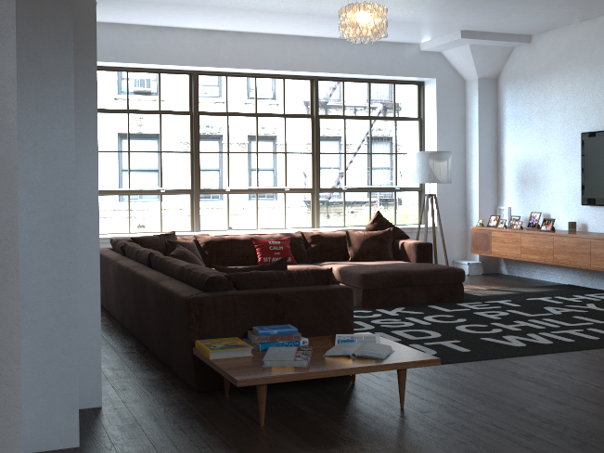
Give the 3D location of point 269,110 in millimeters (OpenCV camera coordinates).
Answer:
(-404, -1442, 10243)

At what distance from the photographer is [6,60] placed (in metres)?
2.41

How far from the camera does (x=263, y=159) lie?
1020 centimetres

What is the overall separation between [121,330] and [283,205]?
3.90 m

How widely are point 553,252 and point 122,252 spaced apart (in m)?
4.63

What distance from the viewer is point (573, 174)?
9.33 meters

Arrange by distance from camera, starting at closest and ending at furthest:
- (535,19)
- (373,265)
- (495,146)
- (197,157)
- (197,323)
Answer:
(197,323)
(373,265)
(535,19)
(197,157)
(495,146)

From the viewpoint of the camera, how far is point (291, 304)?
16.1 feet

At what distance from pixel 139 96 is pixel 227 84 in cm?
108

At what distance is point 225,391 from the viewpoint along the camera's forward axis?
4.61 m

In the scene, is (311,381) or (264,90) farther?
(264,90)

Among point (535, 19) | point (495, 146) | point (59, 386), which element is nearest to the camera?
point (59, 386)

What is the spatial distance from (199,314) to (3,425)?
7.41 ft

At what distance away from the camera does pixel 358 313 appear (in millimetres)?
7511

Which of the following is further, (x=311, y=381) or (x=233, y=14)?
(x=233, y=14)

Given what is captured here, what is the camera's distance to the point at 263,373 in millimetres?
3996

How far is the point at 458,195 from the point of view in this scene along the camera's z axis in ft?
35.6

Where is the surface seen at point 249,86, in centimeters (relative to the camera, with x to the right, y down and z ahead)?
(-65, -172, 1013)

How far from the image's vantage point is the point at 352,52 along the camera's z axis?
10205 millimetres

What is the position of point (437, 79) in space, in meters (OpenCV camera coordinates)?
(1.77, -1.92, 10.67)

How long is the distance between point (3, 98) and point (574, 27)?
8.12 m

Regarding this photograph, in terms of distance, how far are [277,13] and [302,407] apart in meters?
5.31

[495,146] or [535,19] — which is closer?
[535,19]
